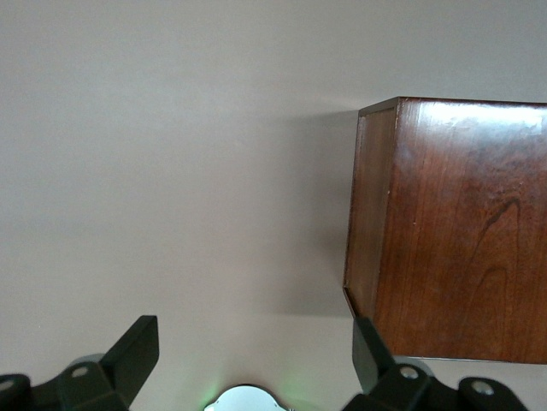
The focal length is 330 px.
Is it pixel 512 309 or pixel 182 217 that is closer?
pixel 512 309

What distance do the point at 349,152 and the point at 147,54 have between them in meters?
0.402

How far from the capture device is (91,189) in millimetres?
634

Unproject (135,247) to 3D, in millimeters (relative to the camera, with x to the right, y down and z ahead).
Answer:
(-279, 77, 656)

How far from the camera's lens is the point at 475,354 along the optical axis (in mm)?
451

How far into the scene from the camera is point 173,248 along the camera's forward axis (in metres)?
0.654

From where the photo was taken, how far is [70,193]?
2.087ft

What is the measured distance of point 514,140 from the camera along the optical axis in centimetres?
39.2

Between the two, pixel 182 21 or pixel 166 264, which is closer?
pixel 182 21

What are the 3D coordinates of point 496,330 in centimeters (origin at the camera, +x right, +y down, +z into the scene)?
(29.7, 16.3, 44.3)

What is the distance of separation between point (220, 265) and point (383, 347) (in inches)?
22.10

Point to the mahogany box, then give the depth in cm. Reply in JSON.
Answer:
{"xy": [453, 232], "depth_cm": 41.6}

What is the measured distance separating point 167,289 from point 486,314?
0.555m

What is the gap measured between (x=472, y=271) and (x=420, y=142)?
0.183 meters

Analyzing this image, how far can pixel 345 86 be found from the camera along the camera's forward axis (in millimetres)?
584

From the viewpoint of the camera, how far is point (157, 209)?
638mm

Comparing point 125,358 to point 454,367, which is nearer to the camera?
point 125,358

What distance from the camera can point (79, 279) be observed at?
0.672 m
